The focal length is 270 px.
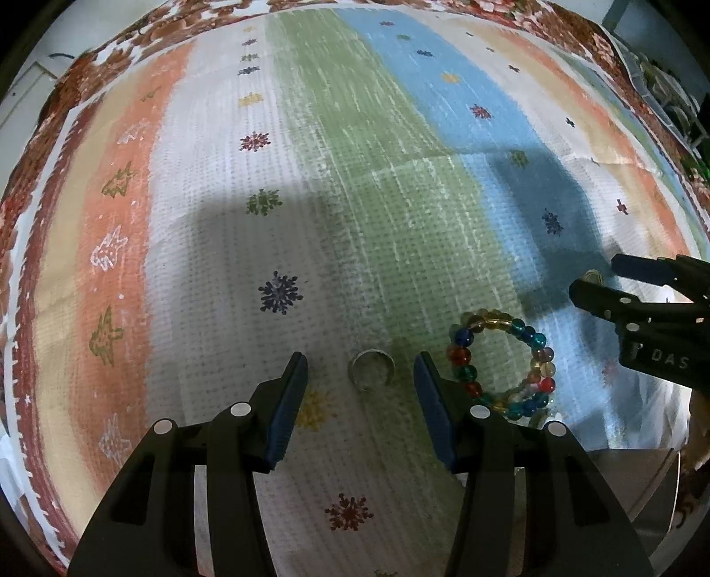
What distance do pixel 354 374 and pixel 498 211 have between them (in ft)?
0.439

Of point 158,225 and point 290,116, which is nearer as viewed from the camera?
point 158,225

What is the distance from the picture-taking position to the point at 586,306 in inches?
4.92

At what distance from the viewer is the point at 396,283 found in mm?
138

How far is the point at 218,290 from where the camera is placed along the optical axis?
131 mm

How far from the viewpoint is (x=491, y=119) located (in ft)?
0.603

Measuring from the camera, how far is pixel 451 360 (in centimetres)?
12.9

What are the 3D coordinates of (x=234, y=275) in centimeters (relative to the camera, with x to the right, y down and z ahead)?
(-6.7, -0.9, 13.4)

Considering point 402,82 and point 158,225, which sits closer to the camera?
point 158,225

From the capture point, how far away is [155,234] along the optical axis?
5.46 inches

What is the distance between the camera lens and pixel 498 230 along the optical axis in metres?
0.151

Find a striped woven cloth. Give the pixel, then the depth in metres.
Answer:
[310,177], 0.154 metres

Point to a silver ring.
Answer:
(370, 371)

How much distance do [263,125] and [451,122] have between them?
146 millimetres

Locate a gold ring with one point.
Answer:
(592,277)

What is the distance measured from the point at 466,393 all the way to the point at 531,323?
0.273 ft

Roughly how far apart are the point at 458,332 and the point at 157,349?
0.164 metres

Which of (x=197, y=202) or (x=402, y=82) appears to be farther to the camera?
(x=402, y=82)

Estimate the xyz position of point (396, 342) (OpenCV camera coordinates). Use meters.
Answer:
(0.017, 0.024, 0.130)

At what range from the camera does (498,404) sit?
12.2 cm
